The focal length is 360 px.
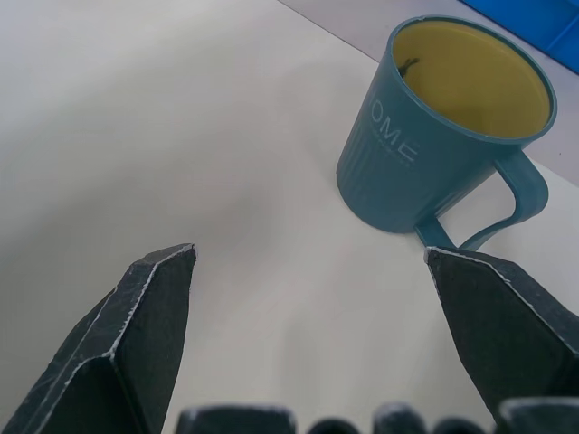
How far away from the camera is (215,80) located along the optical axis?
0.844 ft

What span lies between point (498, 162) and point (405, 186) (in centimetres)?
4.3

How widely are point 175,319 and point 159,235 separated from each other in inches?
4.81

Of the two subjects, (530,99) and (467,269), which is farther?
(530,99)

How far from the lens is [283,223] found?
211mm

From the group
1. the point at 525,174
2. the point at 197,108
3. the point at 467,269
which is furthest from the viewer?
the point at 197,108

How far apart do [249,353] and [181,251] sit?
100 millimetres

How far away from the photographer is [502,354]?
70 millimetres

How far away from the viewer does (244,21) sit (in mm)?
297

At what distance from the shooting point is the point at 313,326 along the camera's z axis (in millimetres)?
185

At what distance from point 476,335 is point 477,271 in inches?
0.56

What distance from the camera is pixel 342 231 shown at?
216 mm

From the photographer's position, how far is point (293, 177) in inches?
8.96

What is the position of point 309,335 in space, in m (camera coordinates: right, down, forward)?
(0.013, 0.061, 0.183)

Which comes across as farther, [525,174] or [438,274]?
[525,174]

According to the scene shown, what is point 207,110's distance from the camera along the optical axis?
24.2 centimetres

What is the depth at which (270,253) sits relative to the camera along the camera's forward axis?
20.1cm

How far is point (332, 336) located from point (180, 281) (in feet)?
0.387

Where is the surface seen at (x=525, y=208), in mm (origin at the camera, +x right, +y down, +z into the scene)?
(106, -4, 156)

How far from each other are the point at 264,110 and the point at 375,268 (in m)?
0.131

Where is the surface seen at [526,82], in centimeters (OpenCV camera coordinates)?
(12.0, -6.6, 17.5)

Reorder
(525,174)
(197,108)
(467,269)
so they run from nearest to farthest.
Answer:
(467,269)
(525,174)
(197,108)

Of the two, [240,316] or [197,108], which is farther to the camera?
[197,108]
